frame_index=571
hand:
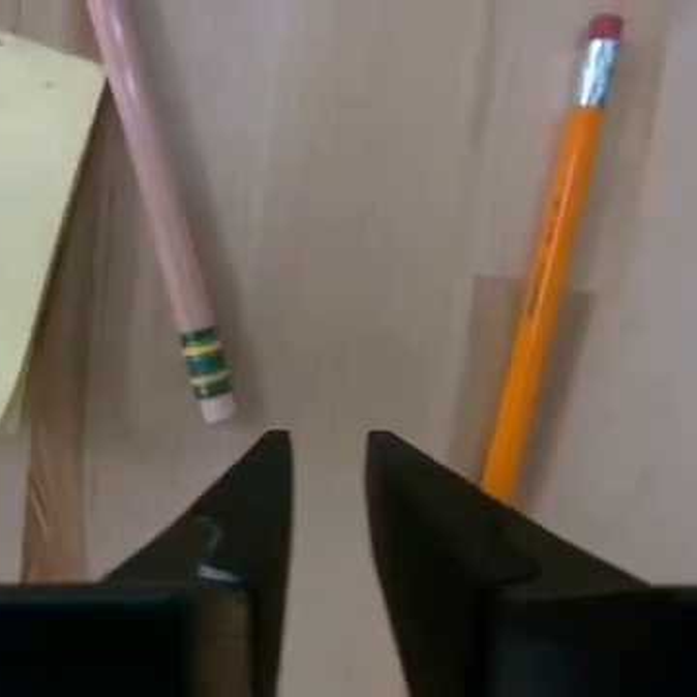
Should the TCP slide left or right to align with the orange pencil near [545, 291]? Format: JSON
{"result": "right"}

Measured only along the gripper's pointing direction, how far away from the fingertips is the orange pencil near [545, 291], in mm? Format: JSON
{"result_mm": 42}

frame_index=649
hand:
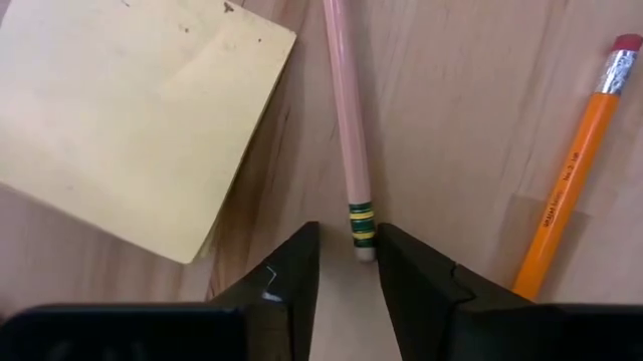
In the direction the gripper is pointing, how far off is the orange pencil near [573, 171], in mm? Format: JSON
{"result_mm": 6}

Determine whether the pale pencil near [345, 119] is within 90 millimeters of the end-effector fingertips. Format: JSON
{"result": true}

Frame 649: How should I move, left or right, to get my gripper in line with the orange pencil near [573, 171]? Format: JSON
{"result": "right"}

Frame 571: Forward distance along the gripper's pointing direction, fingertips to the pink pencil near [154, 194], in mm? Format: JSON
{"result_mm": 36}

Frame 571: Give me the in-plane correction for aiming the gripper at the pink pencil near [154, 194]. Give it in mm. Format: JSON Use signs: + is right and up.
{"right_mm": -37, "up_mm": 42}

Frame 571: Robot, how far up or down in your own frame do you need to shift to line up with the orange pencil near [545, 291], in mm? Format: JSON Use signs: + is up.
{"up_mm": 20}

